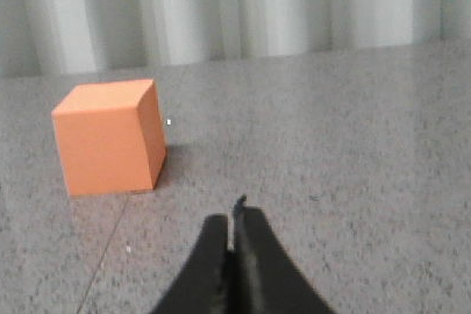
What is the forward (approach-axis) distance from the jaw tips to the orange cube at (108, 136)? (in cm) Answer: 25.4 cm.
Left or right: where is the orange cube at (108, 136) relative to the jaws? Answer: Left.
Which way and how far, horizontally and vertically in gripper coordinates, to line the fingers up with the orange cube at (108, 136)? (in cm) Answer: Left by 8.3 cm; down by 9.0 cm.
